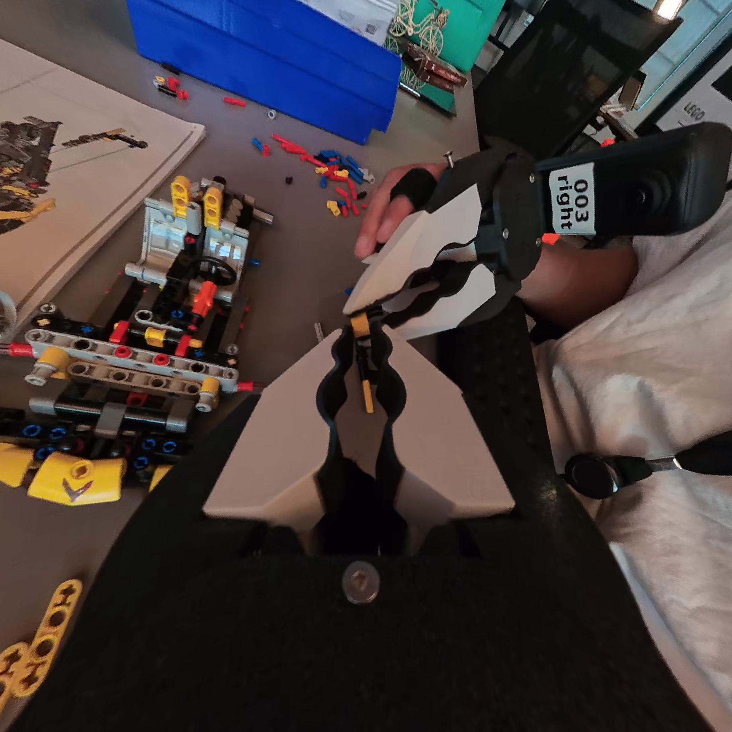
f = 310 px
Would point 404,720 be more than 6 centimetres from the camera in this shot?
no

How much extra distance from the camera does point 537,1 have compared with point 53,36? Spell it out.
three hundred seventy-five centimetres

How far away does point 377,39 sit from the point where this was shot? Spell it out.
thirty-seven centimetres

